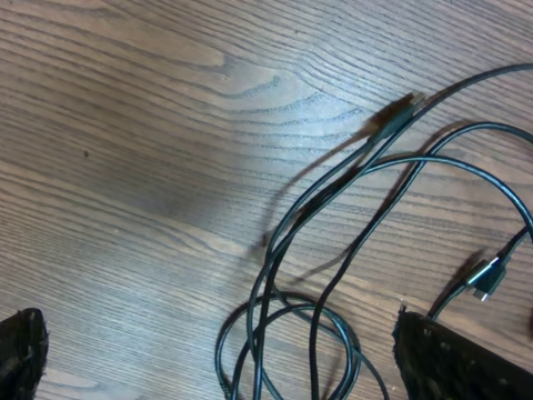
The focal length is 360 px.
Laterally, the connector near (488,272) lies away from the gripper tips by two hundred ten millimetres right.
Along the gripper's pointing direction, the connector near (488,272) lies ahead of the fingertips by one hundred fifty-nine millimetres.
